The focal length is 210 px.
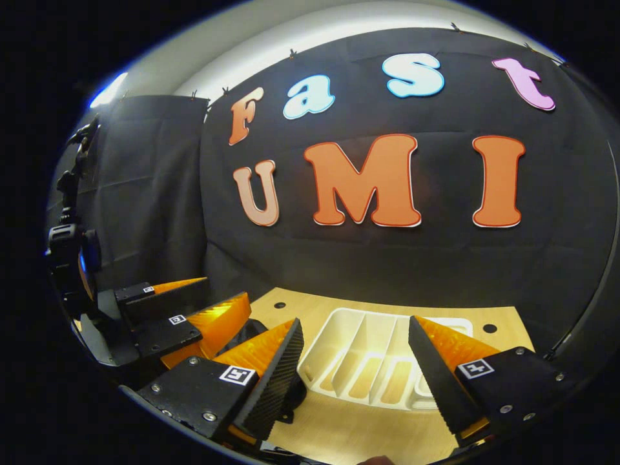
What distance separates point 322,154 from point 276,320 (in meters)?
0.694

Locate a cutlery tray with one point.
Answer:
(379, 361)

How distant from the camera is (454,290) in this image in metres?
0.542

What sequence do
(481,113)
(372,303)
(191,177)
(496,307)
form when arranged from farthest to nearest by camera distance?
(191,177), (372,303), (496,307), (481,113)

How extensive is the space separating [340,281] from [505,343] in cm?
65.8

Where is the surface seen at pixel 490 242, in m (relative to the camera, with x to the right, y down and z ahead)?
(0.499, 0.028, 0.423)

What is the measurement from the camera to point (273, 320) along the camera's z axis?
29.38 inches

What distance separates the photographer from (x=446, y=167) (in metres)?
0.425

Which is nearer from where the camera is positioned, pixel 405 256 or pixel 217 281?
pixel 405 256

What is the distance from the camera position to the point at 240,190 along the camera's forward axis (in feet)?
2.935

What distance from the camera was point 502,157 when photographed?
0.319 meters

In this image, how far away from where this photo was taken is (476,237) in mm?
443

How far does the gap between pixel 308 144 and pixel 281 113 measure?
0.208 metres

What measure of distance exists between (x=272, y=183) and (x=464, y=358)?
0.800m

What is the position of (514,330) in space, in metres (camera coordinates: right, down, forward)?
(0.609, 0.352, 0.331)

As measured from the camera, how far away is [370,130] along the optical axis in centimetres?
51.3

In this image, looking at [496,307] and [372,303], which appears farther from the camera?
[372,303]

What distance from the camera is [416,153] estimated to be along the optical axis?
45.8cm
